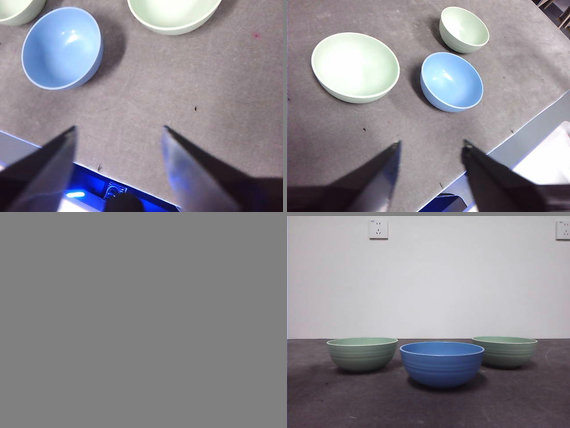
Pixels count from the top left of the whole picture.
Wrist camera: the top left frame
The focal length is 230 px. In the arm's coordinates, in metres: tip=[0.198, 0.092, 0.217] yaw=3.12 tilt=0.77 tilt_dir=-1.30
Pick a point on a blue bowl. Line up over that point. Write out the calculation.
Blue bowl: at (62, 48)
Where the gripper would land: (160, 156)
Offset right in the image ≈ -0.164 m
Offset up in the image ≈ 0.190 m
Image right, in the arm's axes = (cos(yaw), sin(yaw)) = (cos(3.12), sin(3.12)) = (-1.000, 0.022)
Image up, in the arm's axes = (-sin(yaw), cos(yaw)) = (-0.022, -1.000)
Move = offset right · image right + offset up · image up = -0.164 · (-1.000, 0.022) + 0.190 · (-0.022, -1.000) = (0.160, -0.194) m
Target = tip + move = (0.198, 0.092) + (0.160, -0.194) = (0.358, -0.102) m
Length of the move = √(0.160² + (-0.194)²) = 0.251 m
Already lined up (within 0.02 m)? 0.251 ≥ 0.02, so no
